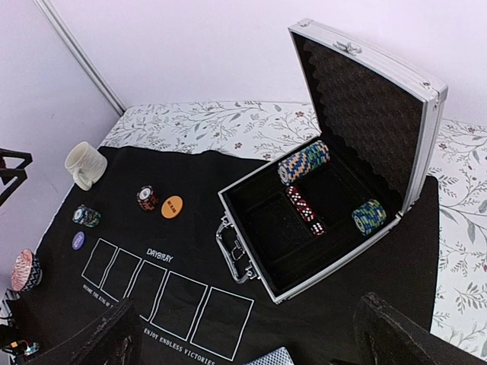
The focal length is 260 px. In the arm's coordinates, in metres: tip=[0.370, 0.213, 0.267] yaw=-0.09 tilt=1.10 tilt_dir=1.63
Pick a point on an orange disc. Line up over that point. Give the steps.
Orange disc: at (171, 208)
Going straight down, the gripper lands at: (307, 334)
Gap right in the picture ≈ -0.227 m
Gap up in the picture ≈ 0.237 m
Picture right, in the arm's axes = (cos(yaw), sin(yaw)) = (cos(-0.09), sin(-0.09)) = (0.996, -0.090)
Picture up, in the arm's axes = (-sin(yaw), cos(yaw)) = (0.090, 0.996)
Move = gap right · picture right + gap up · picture up = -0.227 · (0.996, -0.090) + 0.237 · (0.090, 0.996) = (-0.205, 0.256) m
Goal = tip + move = (0.370, 0.213) + (-0.205, 0.256) = (0.165, 0.469) m
Length of the move = √((-0.205)² + 0.256²) = 0.328 m
Lined up before the move (within 0.02 m)? 0.328 ≥ 0.02, so no
